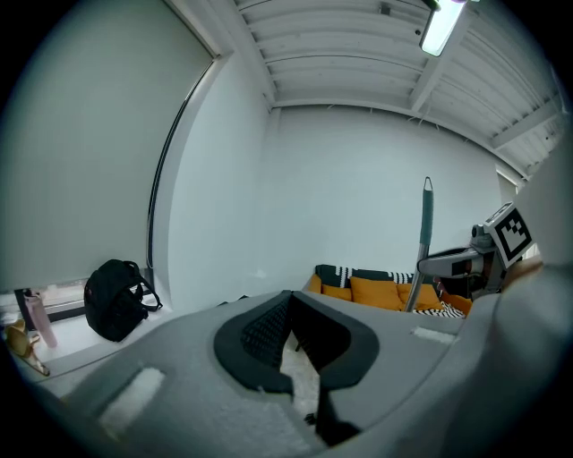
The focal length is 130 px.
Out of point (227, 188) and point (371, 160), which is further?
point (371, 160)

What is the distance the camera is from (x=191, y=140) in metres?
0.676

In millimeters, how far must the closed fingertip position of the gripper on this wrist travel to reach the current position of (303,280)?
1534

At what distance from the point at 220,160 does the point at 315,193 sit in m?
1.028

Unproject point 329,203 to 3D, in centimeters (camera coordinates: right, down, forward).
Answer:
(45.8, -25.6, 148.1)

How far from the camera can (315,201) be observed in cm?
151.1

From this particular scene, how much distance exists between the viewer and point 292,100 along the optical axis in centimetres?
144.8

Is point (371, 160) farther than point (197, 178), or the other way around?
point (371, 160)

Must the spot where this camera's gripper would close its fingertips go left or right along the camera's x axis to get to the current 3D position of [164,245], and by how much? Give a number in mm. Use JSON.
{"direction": "left", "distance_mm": 773}

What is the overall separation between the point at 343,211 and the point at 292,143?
107.1 centimetres

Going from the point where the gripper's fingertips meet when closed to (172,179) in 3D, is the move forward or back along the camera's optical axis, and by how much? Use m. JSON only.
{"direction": "forward", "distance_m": 0.550}

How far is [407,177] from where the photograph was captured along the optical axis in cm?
129.4

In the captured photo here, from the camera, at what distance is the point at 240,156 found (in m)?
1.199

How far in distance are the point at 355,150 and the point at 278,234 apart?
4.557ft

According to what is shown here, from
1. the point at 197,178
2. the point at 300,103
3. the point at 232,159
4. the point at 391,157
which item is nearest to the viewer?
the point at 197,178

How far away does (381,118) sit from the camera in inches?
52.81

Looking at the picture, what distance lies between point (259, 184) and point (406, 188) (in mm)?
1823

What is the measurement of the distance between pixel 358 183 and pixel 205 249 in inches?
65.12

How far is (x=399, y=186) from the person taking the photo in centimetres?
131.7

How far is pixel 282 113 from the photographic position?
1.636 meters

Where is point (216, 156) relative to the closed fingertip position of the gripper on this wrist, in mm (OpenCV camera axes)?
(-568, -599, 805)

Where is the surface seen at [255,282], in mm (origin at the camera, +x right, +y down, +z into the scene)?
(-403, 693, 1576)

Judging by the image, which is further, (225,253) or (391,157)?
(391,157)

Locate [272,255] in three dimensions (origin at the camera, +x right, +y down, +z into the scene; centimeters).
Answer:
(-18.8, 35.2, 159.7)

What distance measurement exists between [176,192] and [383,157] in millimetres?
2055

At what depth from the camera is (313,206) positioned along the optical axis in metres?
1.515

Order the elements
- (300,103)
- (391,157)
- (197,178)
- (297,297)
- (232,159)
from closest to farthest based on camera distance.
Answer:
1. (297,297)
2. (197,178)
3. (232,159)
4. (391,157)
5. (300,103)
